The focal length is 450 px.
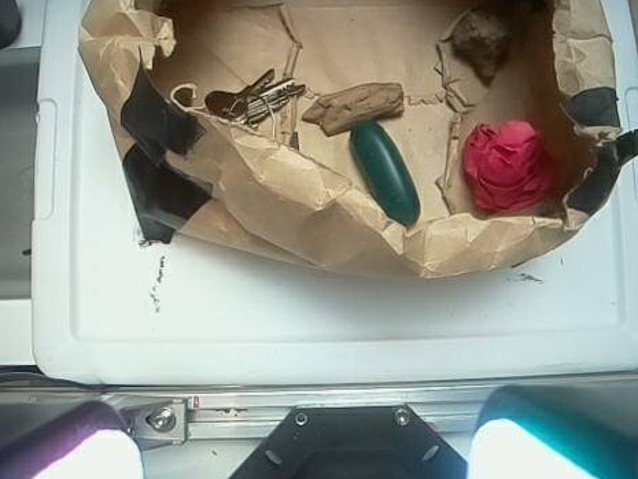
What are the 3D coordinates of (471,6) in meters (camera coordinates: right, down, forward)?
(0.106, -0.162, 0.320)

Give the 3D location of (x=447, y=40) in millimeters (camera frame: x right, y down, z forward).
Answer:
(88, -136, 316)

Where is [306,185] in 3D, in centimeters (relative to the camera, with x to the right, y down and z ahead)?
(-0.5, -2.3, 19.3)

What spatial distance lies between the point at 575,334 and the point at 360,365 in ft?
0.475

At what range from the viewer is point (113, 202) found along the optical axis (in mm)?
298

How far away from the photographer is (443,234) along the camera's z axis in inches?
8.04

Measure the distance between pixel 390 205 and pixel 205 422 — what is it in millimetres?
182

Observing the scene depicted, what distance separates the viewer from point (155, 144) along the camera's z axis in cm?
20.7

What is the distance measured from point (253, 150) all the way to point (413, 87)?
16.8 centimetres

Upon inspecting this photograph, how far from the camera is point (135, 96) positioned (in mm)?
199

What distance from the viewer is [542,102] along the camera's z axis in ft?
1.003

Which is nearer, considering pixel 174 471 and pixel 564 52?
pixel 564 52

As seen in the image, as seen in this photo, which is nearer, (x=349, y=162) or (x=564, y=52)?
(x=564, y=52)

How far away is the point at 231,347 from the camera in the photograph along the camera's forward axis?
28.7cm

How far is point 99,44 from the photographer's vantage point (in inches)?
8.09

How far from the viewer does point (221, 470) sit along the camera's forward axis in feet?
0.906

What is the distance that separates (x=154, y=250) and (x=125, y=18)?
0.142 metres

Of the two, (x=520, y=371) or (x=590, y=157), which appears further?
(x=520, y=371)

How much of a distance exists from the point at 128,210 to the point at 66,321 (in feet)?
0.277

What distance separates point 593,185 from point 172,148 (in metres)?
0.192

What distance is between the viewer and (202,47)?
31.5cm
